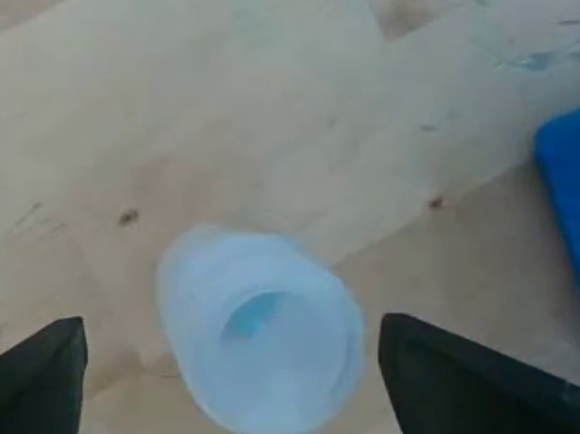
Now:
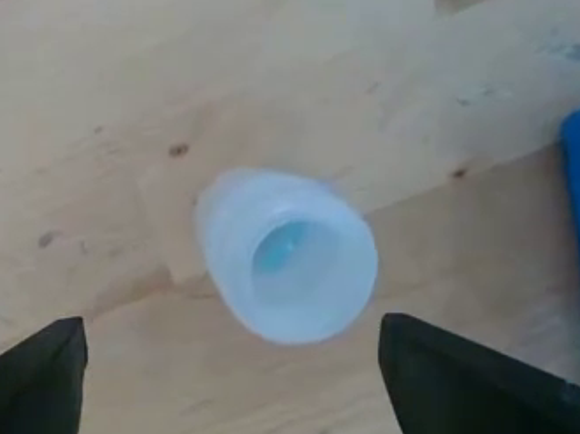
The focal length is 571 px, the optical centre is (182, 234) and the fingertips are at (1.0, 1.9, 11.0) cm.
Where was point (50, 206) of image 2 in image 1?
out of view
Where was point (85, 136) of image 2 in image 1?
[21, 215]
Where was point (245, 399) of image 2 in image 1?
out of view
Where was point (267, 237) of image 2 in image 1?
[231, 313]
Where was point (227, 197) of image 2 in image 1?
[186, 265]
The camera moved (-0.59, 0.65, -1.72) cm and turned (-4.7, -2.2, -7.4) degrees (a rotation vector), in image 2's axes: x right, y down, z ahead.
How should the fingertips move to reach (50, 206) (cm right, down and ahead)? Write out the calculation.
In image 1: out of view, so can't triangulate
Depth ≈ 16.9 cm
Right of the camera = (x - centre x) * depth / focal length = (50 - 182) * 16.9 / 571 = -3.9 cm
Down from the camera = (y - centre y) * depth / focal length = (206 - 234) * 16.9 / 571 = -0.8 cm
From the fingertips = (right, down, depth) - fingertips = (-3.9, -0.8, 16.9) - (1.0, 1.9, 11.0) = (-4.9, -2.7, 5.9) cm
Between the fingers? no
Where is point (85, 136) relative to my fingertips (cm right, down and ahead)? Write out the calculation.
In image 1: (21, 215)
Lens distortion: small
With the camera's turn undone = (21, 215) rotated by (4.7, 2.2, 7.4) degrees = (50, 149)
Shift in x = 50 - 85 = -35 px
Pixels from centre = 50 - 182 = -132 px
Depth = (focal length * move right - pixels from centre * move ahead) / shift = (571 * (-0.59) - (-132) * (-1.72)) / (-35) = (-336.89 - 227.04) / (-35) = -563.93 / (-35) = 16.1 cm
Right of the camera = (x - centre x) * depth / focal length = (85 - 182) * 16.1 / 571 = -2.7 cm
Down from the camera = (y - centre y) * depth / focal length = (136 - 234) * 16.1 / 571 = -2.8 cm
From the fingertips = (right, down, depth) - fingertips = (-2.7, -2.8, 16.1) - (1.0, 1.9, 11.0) = (-3.7, -4.7, 5.1) cm
Between the fingers? no
